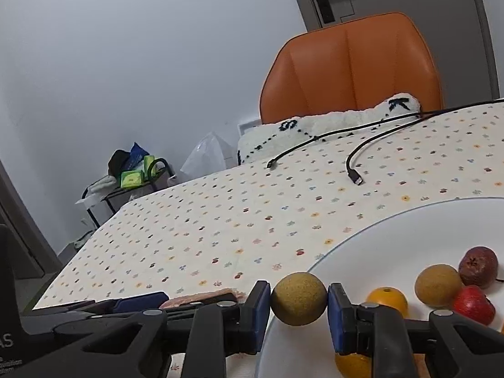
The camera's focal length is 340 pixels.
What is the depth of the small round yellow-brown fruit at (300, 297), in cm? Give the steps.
True span ≈ 2.2 cm
Edge pixels: (279, 319), (318, 279)
Apparent span = √((318 − 279)² + (319 − 279)²) = 56 px
Distance = focal length × true span ÷ apparent span = 340 × 2.2 ÷ 56 = 13.4 cm
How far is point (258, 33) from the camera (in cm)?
148.9
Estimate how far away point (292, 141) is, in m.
0.781
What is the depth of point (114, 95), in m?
1.699
